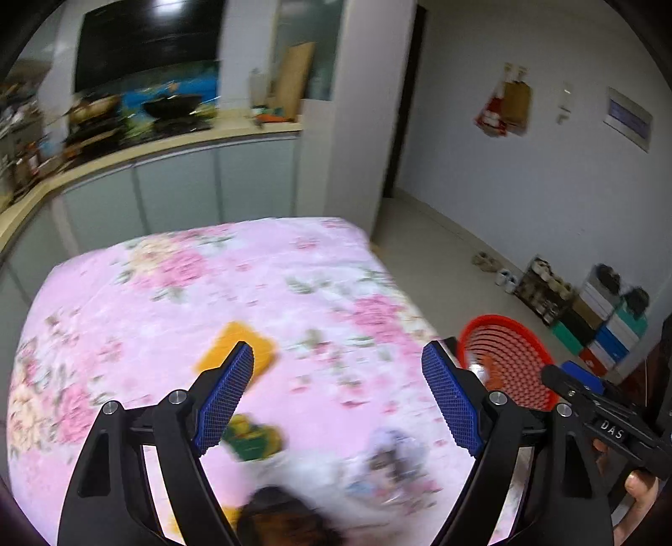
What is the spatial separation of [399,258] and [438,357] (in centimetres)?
162.1

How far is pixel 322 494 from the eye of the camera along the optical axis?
0.14 metres

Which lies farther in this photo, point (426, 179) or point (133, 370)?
point (426, 179)

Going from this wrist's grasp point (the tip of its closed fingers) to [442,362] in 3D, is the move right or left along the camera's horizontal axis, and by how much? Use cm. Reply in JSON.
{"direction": "right", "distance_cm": 4.3}

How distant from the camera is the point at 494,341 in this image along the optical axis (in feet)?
1.32

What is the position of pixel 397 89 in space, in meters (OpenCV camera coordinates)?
(0.263, -0.801, 0.859)

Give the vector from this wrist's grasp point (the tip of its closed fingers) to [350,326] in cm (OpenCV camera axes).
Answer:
(1.9, 2.4, 18.3)

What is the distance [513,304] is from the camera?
144.3cm

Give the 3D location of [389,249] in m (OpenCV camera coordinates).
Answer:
(0.374, -0.204, 1.740)

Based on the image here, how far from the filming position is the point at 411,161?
2.21m

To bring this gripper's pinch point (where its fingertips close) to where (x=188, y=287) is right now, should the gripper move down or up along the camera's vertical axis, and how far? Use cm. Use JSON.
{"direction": "up", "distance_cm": 2.3}

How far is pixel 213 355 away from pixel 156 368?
0.08 m

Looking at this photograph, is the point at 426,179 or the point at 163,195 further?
the point at 426,179

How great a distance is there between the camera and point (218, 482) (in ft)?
0.52

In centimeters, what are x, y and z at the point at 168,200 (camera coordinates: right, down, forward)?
(-70.9, -33.2, 90.1)

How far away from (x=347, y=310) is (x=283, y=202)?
105.6 cm

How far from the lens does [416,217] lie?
2197 mm

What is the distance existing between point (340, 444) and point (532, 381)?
0.37 m

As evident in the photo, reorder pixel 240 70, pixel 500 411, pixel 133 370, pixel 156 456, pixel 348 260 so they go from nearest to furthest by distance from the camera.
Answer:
1. pixel 500 411
2. pixel 156 456
3. pixel 133 370
4. pixel 348 260
5. pixel 240 70

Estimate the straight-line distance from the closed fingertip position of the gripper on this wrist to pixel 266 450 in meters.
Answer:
0.12

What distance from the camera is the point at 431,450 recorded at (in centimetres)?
20.1

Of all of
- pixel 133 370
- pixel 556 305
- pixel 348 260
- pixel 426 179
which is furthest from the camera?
pixel 426 179

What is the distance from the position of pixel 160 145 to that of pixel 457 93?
2087 millimetres

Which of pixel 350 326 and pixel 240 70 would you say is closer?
pixel 350 326

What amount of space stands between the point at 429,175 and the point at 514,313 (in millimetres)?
1414

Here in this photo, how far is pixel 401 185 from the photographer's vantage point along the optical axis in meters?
2.44

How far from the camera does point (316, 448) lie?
201 millimetres
